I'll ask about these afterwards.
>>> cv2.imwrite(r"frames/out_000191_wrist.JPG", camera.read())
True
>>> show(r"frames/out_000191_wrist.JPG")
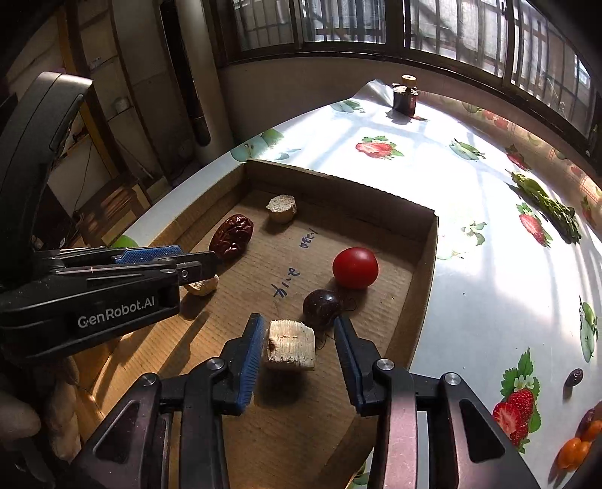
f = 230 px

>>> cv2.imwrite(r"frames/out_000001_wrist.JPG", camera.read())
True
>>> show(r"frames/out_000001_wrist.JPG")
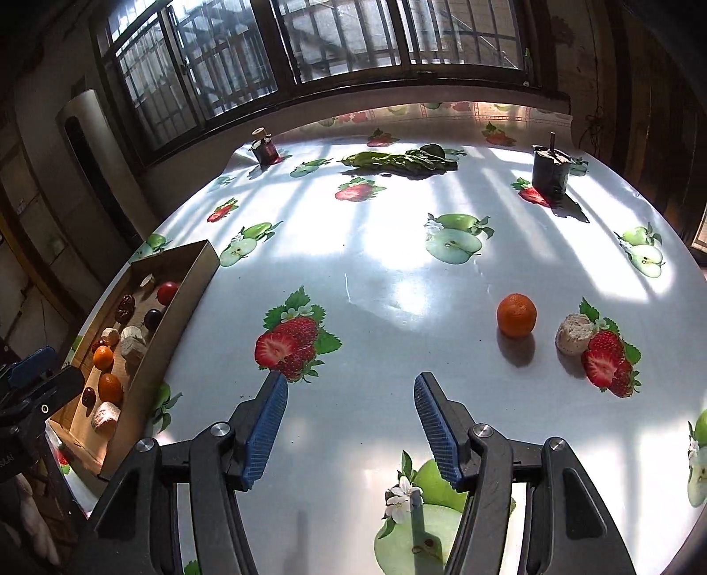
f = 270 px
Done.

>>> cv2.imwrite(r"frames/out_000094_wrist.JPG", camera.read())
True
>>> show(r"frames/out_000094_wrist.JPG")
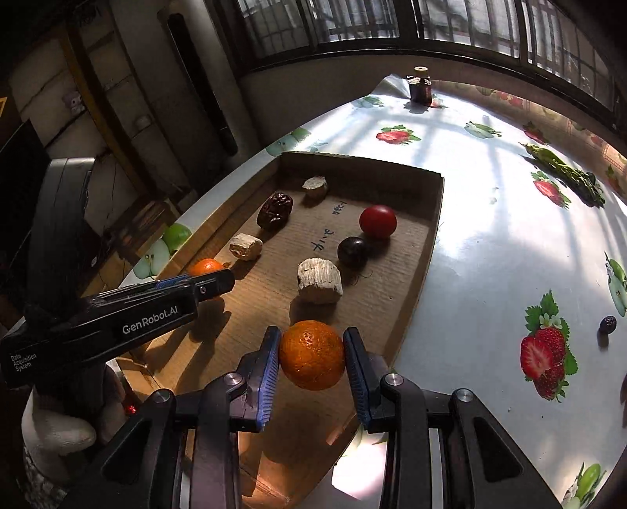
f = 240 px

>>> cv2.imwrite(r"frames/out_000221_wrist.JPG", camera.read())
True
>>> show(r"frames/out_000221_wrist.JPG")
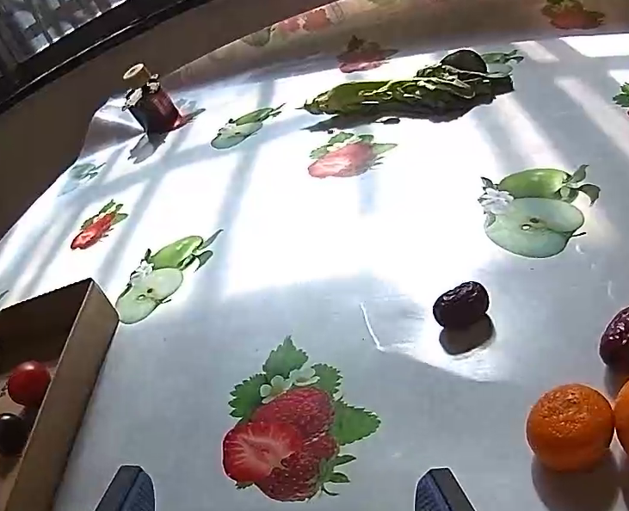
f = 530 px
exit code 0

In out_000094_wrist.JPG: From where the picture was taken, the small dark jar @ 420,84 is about 38cm away.
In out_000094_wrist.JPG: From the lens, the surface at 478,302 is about 15cm away.
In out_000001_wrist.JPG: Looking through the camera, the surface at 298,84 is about 103cm away.
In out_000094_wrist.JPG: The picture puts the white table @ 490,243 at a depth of 18cm.
